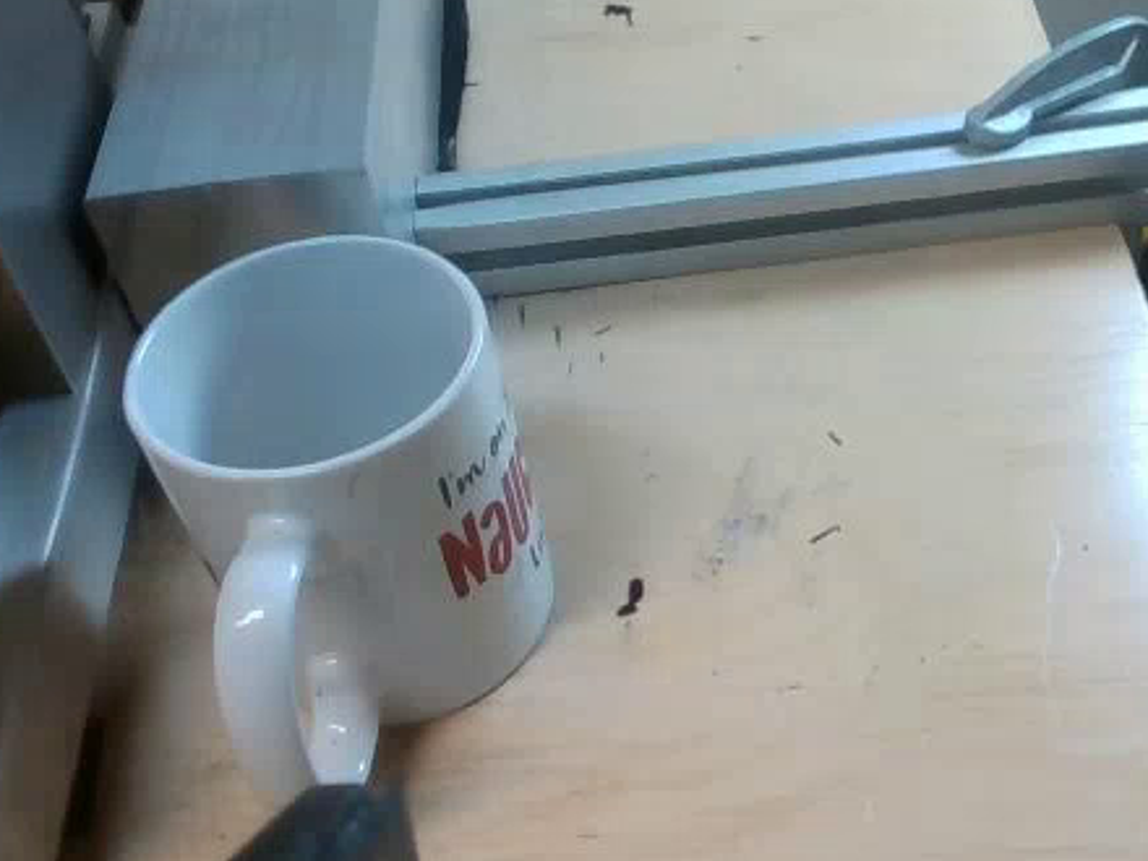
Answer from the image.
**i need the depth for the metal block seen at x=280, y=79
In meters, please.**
0.466 meters

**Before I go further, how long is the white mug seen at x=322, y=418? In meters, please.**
0.120 meters

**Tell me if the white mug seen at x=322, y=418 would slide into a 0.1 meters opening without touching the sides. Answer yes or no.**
Yes

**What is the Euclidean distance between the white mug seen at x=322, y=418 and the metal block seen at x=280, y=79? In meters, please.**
0.117 meters

